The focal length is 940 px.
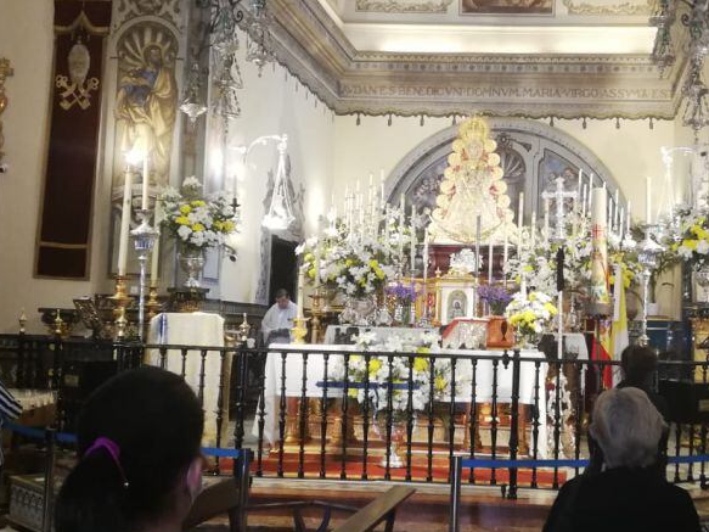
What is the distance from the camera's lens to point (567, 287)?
35.4 ft

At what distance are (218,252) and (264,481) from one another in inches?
198

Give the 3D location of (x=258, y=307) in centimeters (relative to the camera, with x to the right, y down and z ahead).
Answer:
(-137, 60, 1376)

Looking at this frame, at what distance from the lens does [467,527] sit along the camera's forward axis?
6237 millimetres

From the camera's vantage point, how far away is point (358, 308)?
10947mm

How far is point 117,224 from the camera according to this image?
11.5 m

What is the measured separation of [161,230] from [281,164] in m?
4.01

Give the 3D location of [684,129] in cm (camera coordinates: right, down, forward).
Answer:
(555, -230, 1552)

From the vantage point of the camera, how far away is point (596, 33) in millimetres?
18190

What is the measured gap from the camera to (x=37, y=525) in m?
7.05

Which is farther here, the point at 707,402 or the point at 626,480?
the point at 707,402

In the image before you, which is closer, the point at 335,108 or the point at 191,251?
the point at 191,251

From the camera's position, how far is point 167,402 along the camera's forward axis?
1.61 meters

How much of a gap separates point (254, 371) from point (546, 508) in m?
5.10

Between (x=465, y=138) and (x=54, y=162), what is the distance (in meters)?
8.22

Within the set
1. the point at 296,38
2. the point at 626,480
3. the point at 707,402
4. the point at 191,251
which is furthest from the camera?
the point at 296,38

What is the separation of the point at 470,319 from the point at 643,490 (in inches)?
300

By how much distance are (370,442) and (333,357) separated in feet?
3.54

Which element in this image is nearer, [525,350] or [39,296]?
[525,350]

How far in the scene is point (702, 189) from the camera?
1080cm

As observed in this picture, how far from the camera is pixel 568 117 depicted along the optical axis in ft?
59.3

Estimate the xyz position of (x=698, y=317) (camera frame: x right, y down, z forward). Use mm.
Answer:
(3850, 571, 10278)

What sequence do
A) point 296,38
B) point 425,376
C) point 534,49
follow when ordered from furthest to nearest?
point 534,49 > point 296,38 > point 425,376
